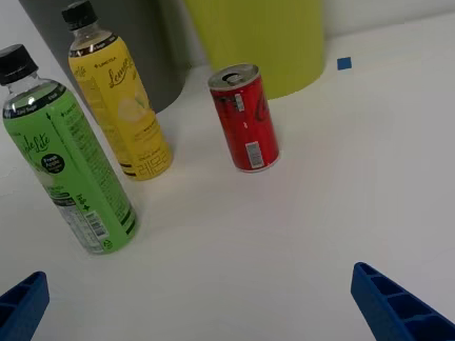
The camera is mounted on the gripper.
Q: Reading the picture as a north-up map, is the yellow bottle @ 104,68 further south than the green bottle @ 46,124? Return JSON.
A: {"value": "no"}
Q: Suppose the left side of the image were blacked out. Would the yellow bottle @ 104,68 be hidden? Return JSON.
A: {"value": "yes"}
